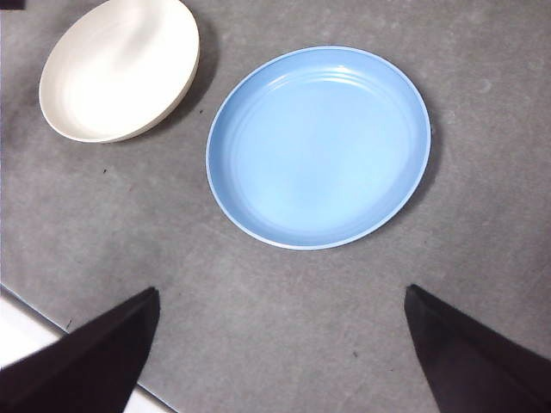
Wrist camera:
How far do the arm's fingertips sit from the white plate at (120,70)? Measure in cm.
approx. 42.3 cm
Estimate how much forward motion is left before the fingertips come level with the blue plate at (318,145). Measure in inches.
approx. 10.0 in
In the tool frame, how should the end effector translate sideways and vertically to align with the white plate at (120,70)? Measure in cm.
18.7 cm to the left, 5.5 cm up
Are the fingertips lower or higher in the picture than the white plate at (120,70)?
lower
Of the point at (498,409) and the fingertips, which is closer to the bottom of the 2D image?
the point at (498,409)
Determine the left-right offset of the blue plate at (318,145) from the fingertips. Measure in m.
0.033 m to the right
